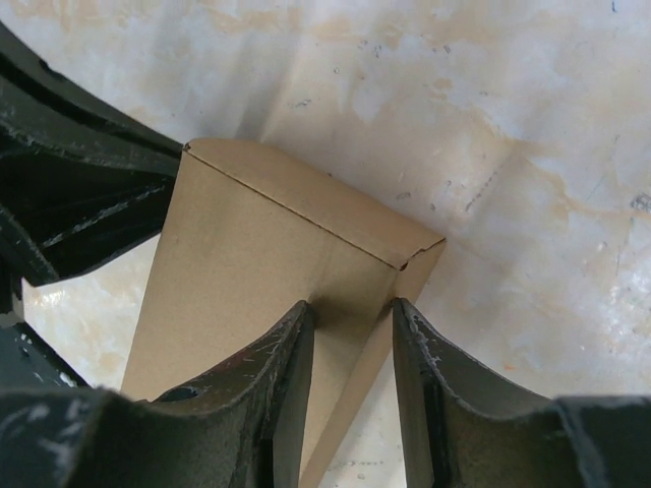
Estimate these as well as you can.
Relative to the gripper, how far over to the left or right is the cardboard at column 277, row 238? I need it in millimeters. 26mm to the left.
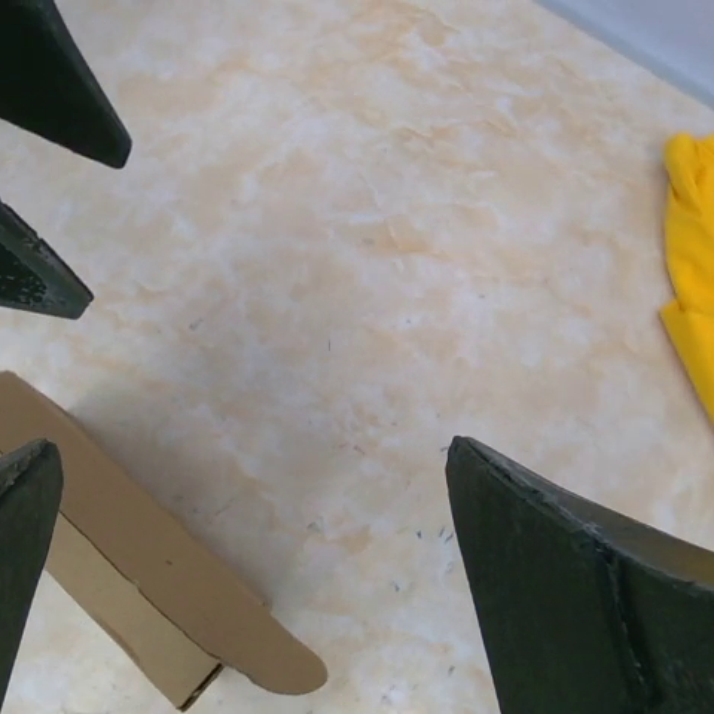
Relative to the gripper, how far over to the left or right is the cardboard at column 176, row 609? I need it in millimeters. 34mm to the left.
